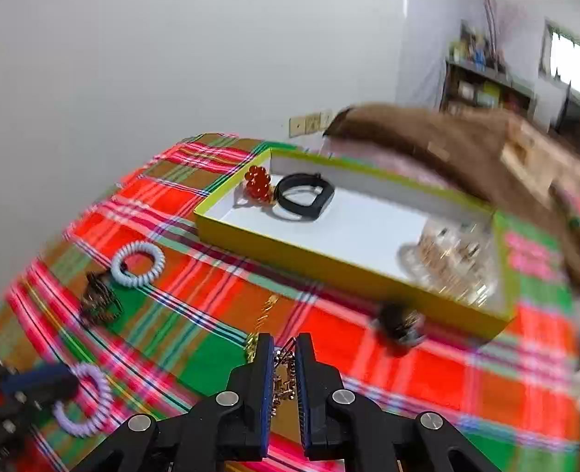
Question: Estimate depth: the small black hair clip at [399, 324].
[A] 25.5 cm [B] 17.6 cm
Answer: B

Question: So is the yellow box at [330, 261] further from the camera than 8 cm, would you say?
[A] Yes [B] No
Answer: A

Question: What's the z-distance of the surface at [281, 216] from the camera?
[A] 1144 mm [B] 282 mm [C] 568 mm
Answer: B

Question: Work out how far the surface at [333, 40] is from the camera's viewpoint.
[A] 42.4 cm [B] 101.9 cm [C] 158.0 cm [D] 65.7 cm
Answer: B

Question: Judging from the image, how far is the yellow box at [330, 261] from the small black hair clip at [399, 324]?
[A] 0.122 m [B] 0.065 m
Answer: B

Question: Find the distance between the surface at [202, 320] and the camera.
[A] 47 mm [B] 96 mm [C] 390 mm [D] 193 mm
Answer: D

